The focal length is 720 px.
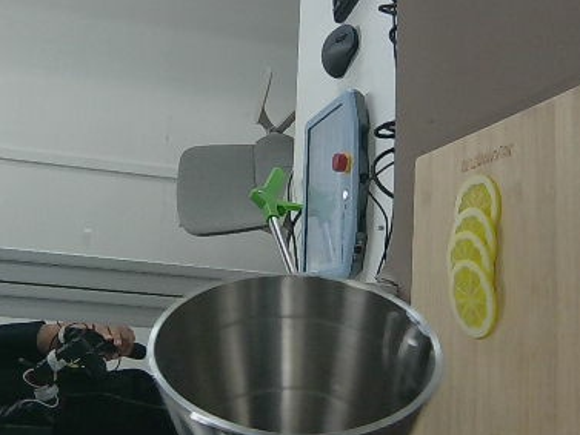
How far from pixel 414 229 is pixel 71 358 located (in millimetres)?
780

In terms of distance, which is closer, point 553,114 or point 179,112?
point 553,114

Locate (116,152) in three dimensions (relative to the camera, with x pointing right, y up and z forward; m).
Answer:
(-0.631, 0.235, 2.556)

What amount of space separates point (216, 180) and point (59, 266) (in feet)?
5.050

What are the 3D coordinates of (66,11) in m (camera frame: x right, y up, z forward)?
(-0.822, 0.761, 2.569)

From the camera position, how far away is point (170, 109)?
2639 mm

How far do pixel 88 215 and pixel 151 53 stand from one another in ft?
2.171

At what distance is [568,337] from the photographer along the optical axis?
0.464 m

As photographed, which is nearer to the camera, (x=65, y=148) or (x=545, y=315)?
(x=545, y=315)

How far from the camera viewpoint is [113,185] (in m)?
2.538

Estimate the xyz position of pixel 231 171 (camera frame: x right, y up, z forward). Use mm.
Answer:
(-180, 143, 2197)

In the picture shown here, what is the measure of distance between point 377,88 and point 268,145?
1.191 m

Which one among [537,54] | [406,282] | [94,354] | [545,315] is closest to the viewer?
[545,315]

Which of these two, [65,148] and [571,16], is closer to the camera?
[571,16]

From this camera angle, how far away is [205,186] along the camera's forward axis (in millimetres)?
2137

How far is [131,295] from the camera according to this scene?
2.113ft

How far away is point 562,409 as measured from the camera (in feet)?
1.517

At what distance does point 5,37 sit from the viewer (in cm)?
249.0

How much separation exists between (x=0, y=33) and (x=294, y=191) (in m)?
1.660

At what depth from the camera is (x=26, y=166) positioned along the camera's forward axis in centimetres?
245.4

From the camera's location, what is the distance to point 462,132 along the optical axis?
641 mm

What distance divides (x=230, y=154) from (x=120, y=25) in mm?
772

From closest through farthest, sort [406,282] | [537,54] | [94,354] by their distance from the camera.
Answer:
[537,54] → [406,282] → [94,354]
